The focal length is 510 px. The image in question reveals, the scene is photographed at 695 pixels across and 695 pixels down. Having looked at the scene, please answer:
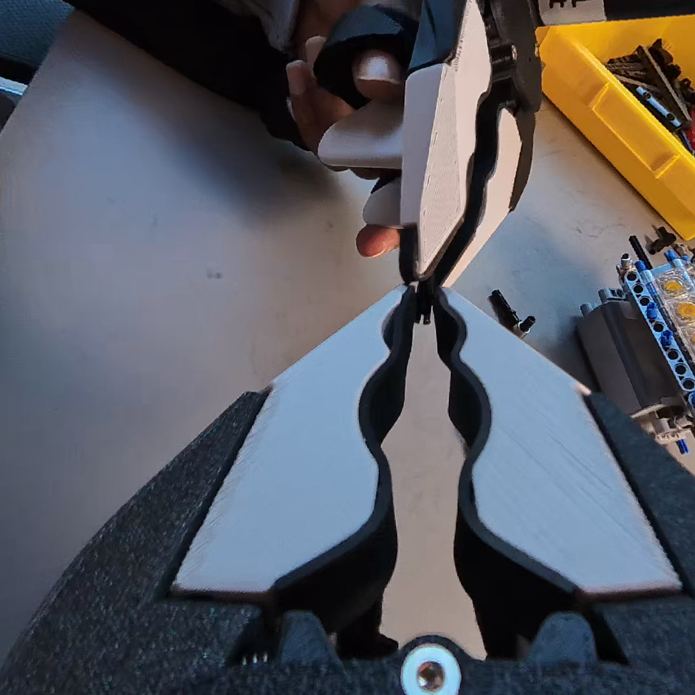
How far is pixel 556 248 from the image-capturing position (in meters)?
0.32

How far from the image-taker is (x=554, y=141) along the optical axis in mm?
389

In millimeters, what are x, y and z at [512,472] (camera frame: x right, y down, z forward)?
(27, 19, 77)

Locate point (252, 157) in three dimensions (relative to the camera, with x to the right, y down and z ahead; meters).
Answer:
(-0.045, -0.098, 0.277)

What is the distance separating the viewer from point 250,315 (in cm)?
23.1

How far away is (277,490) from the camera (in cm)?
8.0

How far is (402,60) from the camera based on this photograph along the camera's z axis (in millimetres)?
183

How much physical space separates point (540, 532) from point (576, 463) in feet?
0.05

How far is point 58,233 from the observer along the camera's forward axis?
223 mm

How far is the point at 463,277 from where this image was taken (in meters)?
0.28

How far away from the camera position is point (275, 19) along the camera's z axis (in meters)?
0.27

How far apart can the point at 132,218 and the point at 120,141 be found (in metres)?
0.04

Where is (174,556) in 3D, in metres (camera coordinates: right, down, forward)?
(-0.022, 0.027, 0.072)

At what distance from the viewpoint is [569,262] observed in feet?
1.05
